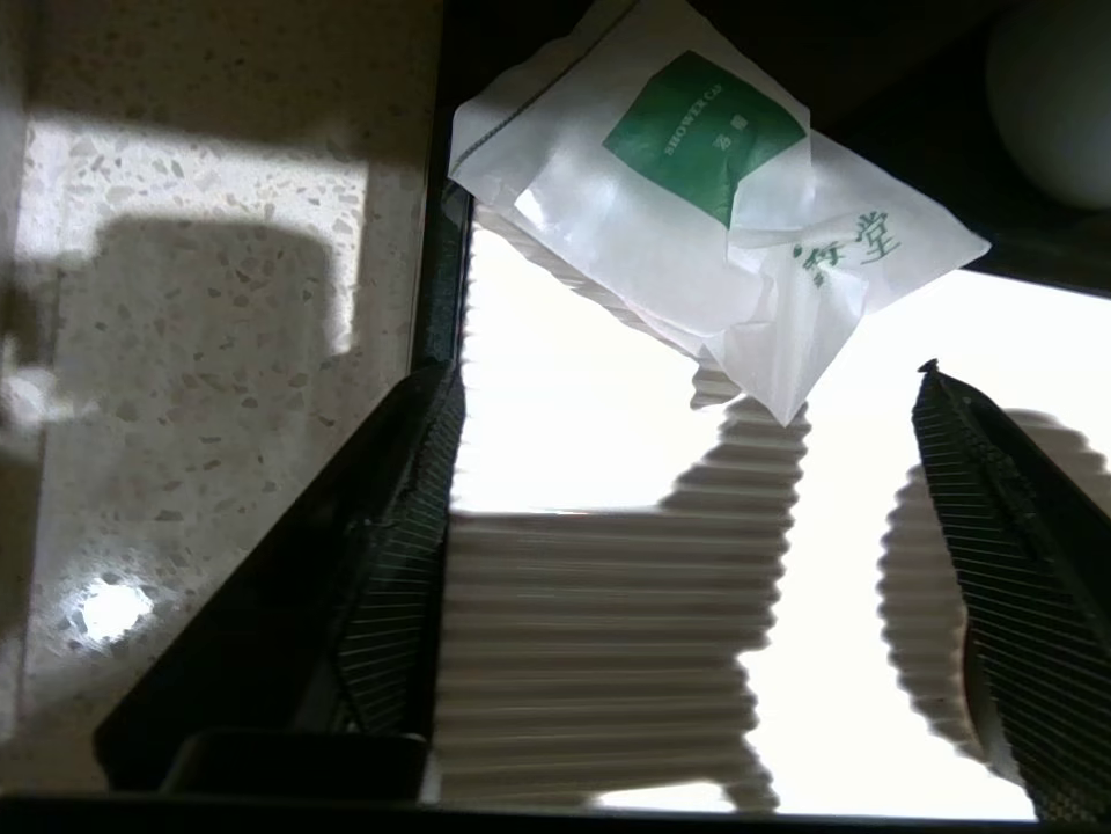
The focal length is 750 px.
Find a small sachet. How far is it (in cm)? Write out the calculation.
Position in the image: (698, 198)
Opposite edges: (529, 60), (857, 321)
Span in the image = √((857 - 529)² + (321 - 60)²) = 419 px
Physical span ≈ 8.8 cm
Depth = focal length · physical span / span in the image = 750 · 8.8 / 419 = 15.8 cm
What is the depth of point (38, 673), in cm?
18.5
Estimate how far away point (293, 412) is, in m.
0.20
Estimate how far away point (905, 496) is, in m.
0.19
